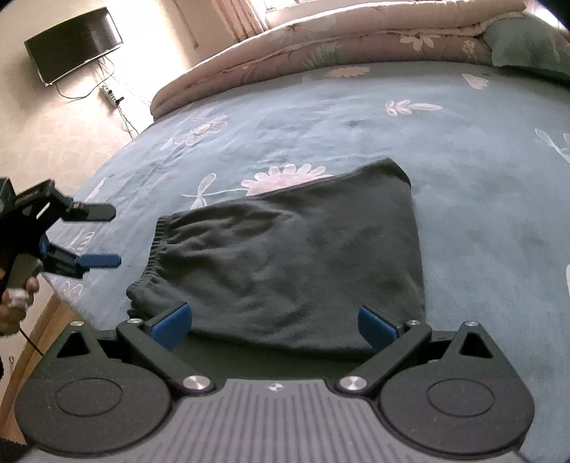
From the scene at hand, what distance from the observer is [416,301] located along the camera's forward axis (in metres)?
0.18

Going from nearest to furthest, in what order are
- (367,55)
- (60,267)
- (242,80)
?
(60,267), (367,55), (242,80)

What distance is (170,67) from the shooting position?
1.83m

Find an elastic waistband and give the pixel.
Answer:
[155,254]

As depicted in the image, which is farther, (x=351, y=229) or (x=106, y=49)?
(x=106, y=49)

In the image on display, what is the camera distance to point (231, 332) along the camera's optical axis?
0.668ft

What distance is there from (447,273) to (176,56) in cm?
262.4

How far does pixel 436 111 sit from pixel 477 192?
0.24 m

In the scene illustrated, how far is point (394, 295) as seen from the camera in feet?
0.63

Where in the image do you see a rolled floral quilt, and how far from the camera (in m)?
(338, 43), 0.719 m

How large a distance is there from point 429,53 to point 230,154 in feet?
2.41

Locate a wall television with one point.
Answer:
(75, 45)

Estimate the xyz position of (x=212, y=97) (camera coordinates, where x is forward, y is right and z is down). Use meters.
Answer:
(1.008, -0.287, -0.638)

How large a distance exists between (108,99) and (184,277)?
191.9 cm

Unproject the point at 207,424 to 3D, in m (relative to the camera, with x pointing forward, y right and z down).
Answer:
(0.043, -0.014, 0.036)

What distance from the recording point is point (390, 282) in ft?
0.65

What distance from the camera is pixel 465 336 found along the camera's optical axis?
0.230ft

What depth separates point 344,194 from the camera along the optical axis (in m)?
0.27

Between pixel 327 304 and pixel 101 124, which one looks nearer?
pixel 327 304

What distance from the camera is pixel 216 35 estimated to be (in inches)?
77.99
